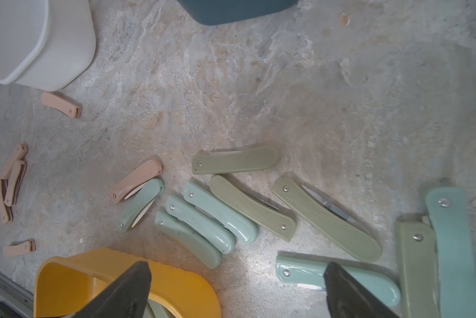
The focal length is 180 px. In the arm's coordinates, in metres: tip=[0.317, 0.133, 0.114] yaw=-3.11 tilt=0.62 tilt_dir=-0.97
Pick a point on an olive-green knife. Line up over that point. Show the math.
Olive-green knife: pixel (351, 239)
Spot straight below the gripper: (269, 224)
Offset right in the image ≈ 0.070 m
Offset up in the image ≈ -0.004 m
Image right, in the arm's axes = (cos(yaw), sin(yaw)) = (cos(-3.11), sin(-3.11)) = (-1.000, -0.032)
Image up, in the arm's axes = (-sin(yaw), cos(yaw)) = (0.032, -1.000)
Move = offset right × image right + offset up × image up = 0.070 × (-1.000, -0.032) + (-0.004) × (0.032, -1.000) = (-0.070, 0.002) m
New position = tip + move = (0.317, 0.133) + (-0.070, 0.002) = (0.247, 0.135) m
Distance to move = √((-0.070)² + 0.002²) = 0.070 m
Lined up to begin with (within 0.02 m)? 0.070 ≥ 0.02, so no
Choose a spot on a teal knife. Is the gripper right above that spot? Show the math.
Teal knife: pixel (198, 196)
Spot straight below the gripper: (269, 224)
Offset right in the image ≈ -0.081 m
Offset up in the image ≈ 0.023 m
Image right, in the arm's axes = (cos(yaw), sin(yaw)) = (cos(-3.11), sin(-3.11)) = (-1.000, -0.032)
Image up, in the arm's axes = (-sin(yaw), cos(yaw)) = (0.032, -1.000)
Move = offset right × image right + offset up × image up = -0.081 × (-1.000, -0.032) + 0.023 × (0.032, -1.000) = (0.082, -0.020) m
New position = tip + move = (0.317, 0.133) + (0.082, -0.020) = (0.399, 0.113) m
Distance to move = √(0.082² + (-0.020)²) = 0.084 m
Lined up (within 0.02 m)? 0.084 ≥ 0.02, so no
